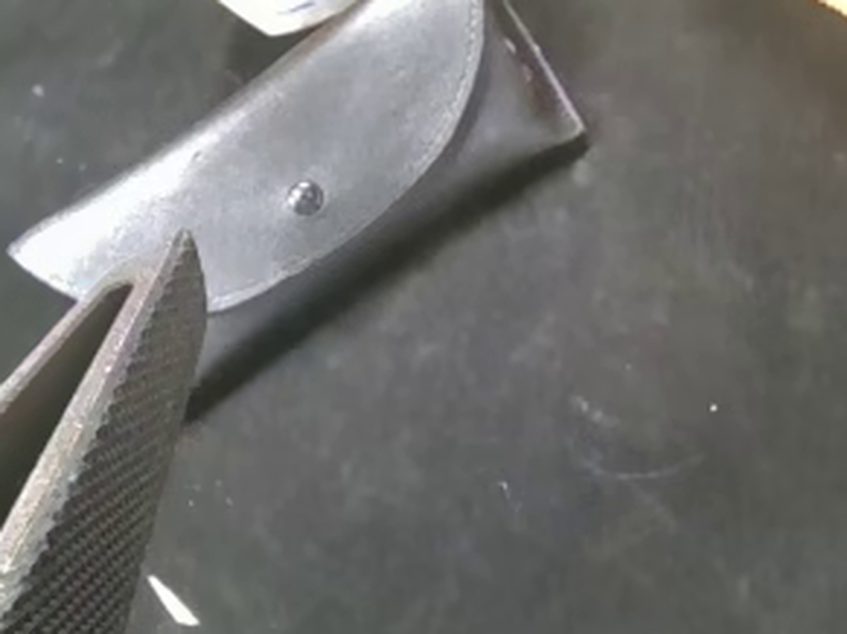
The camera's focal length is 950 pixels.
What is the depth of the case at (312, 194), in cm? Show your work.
Actual span ≈ 6.0 cm
Endpoints: (240, 91), (359, 260)
Apparent span = sqrt((359 - 240)^2 + (260 - 91)^2) = 207 px
Distance = focal length * actual span / apparent span = 950 * 6.0 / 207 = 27.5 cm
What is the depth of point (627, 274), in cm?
27.7
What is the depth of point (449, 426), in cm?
27.4
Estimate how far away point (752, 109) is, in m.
0.283
